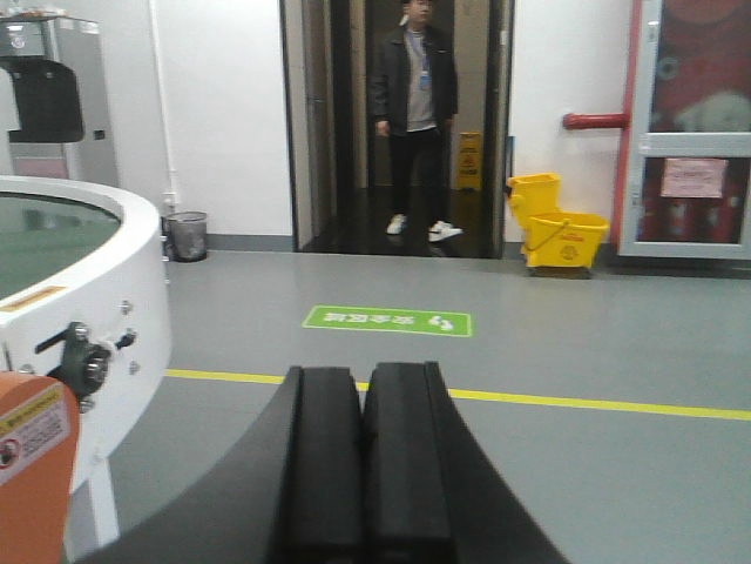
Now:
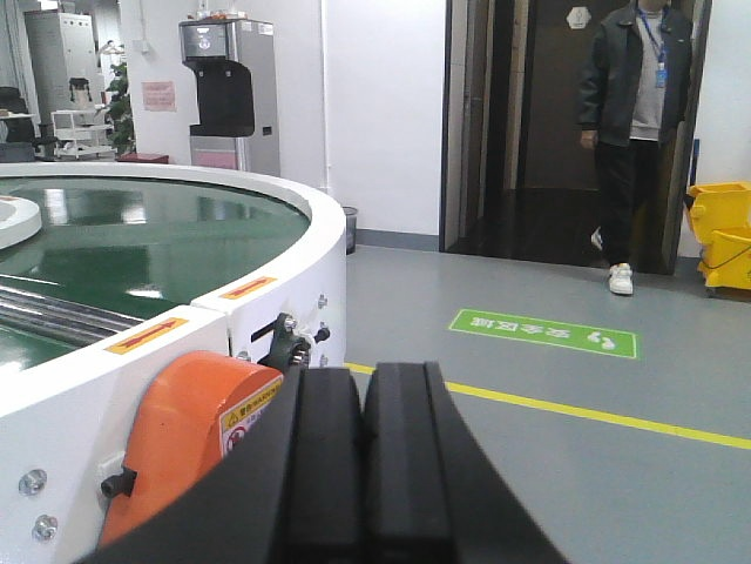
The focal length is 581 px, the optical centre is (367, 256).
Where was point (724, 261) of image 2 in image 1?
[540, 243]
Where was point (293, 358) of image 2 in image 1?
[88, 367]
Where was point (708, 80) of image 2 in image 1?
[518, 82]
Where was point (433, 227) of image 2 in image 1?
[286, 228]
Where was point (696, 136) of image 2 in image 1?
[510, 134]
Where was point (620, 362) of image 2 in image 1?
[456, 341]
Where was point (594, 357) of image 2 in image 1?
[434, 339]
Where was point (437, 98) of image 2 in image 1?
[278, 99]
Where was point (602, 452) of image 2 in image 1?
hidden
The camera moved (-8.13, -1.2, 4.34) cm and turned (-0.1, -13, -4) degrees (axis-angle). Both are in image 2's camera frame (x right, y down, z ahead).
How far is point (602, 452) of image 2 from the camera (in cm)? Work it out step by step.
Match in image 1: hidden, so can't triangulate
Depth by eye ≈ 170.4 cm
